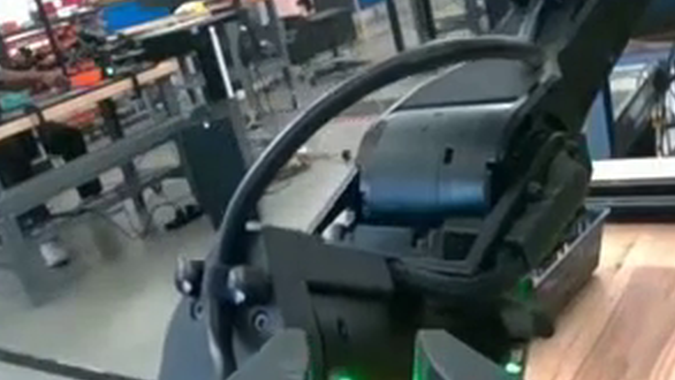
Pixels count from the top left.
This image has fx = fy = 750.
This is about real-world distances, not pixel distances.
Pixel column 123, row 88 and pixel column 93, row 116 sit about 0.4 m from each other.
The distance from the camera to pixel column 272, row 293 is 0.2 m.
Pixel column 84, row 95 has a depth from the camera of 3.4 m.
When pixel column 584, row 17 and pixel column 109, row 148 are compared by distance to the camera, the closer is pixel column 584, row 17.
